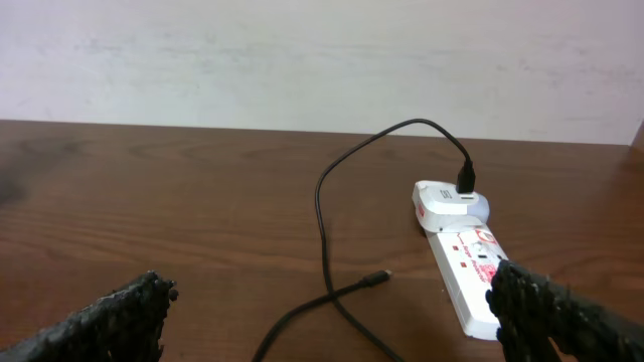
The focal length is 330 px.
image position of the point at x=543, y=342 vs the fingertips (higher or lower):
lower
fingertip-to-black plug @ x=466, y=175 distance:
286 mm
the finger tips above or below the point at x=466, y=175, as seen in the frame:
below
